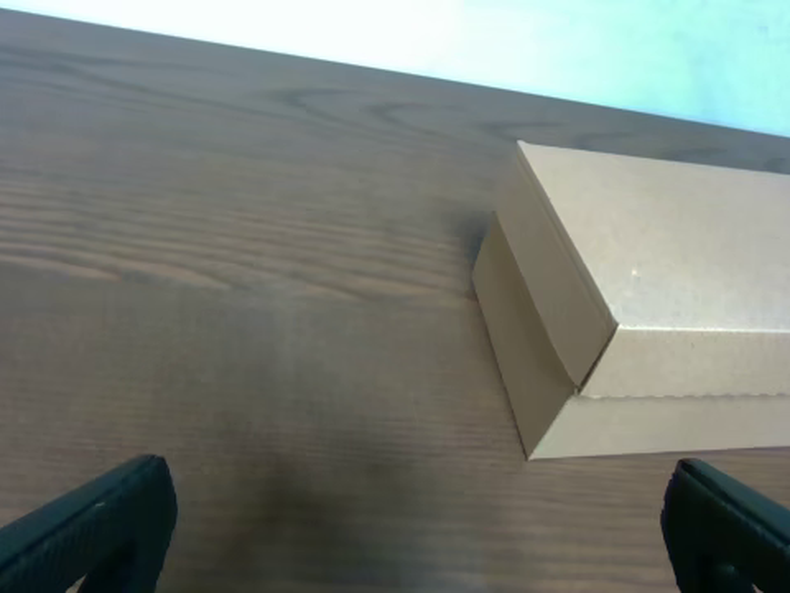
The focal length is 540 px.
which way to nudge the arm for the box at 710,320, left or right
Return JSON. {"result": "right"}
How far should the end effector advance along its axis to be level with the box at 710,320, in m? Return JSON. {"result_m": 0.110}
